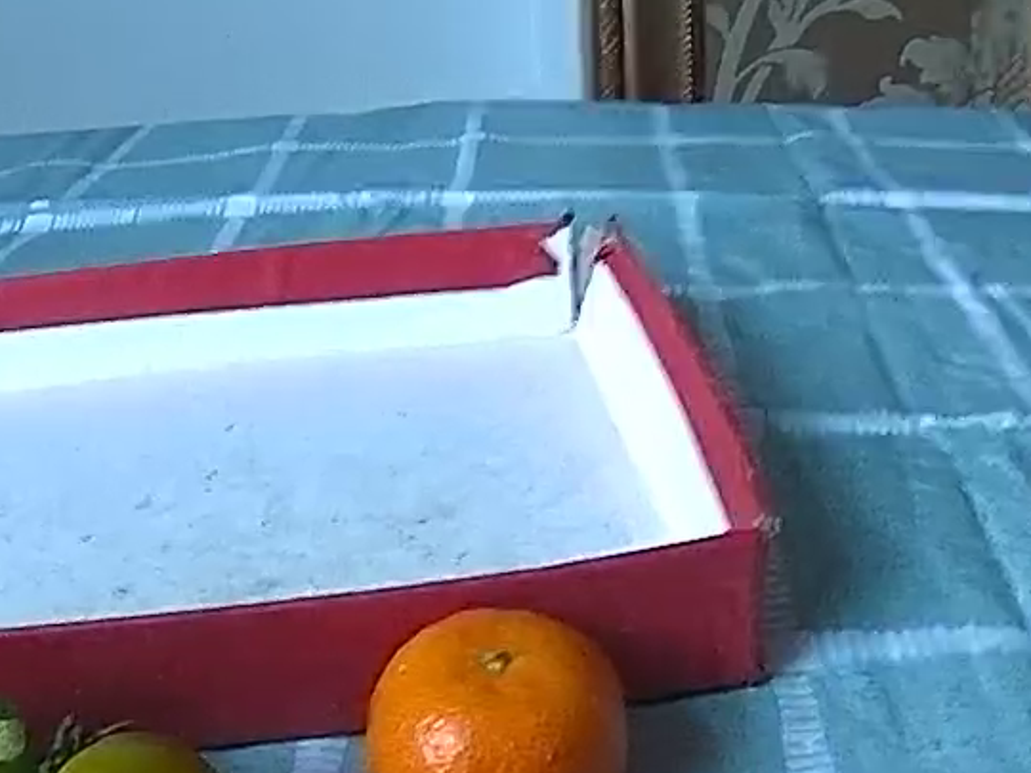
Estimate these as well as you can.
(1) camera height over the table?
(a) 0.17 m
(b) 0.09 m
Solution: (a) 0.17 m
